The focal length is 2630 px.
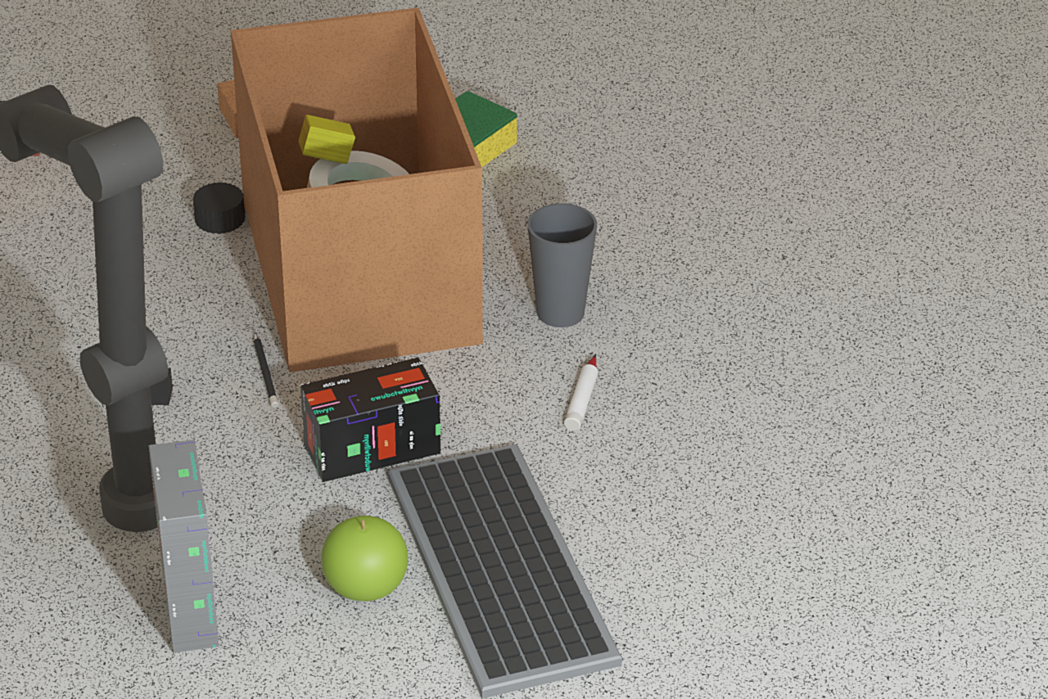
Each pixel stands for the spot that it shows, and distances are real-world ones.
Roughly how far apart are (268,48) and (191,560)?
0.688 m

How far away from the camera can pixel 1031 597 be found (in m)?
2.409

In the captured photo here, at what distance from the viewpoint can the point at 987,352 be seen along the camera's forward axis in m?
2.683

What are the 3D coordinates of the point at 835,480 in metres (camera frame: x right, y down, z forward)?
(0.300, 0.126, 2.530)

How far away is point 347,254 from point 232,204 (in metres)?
0.291

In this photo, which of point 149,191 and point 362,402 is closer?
point 362,402

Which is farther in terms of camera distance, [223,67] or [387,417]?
[223,67]

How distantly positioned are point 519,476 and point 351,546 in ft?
0.720

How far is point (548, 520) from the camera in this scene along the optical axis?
2464mm

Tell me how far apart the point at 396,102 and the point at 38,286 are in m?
0.429

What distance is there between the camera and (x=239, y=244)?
281.5cm

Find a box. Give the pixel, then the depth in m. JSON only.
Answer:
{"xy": [184, 545], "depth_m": 2.267}

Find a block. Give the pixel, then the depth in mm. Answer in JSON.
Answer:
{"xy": [326, 139], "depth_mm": 2711}

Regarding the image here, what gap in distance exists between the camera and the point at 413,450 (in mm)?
2539

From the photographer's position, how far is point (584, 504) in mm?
2501

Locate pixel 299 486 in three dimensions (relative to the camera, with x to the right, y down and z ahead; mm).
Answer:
(-215, 131, 2518)

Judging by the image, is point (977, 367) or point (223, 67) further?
point (223, 67)

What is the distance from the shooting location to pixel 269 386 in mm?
2621

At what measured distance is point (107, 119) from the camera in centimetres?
299.5
